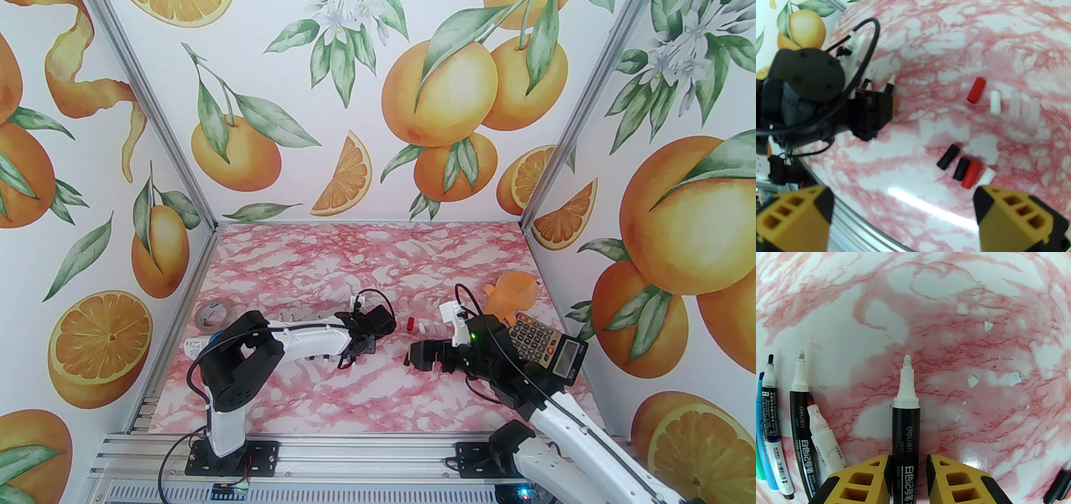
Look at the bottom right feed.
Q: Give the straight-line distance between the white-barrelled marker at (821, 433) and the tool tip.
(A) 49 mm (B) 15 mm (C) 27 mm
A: (A) 49 mm
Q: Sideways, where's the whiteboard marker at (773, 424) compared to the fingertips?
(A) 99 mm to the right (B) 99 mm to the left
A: (B) 99 mm to the left
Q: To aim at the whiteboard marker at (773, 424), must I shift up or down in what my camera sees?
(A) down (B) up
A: (B) up
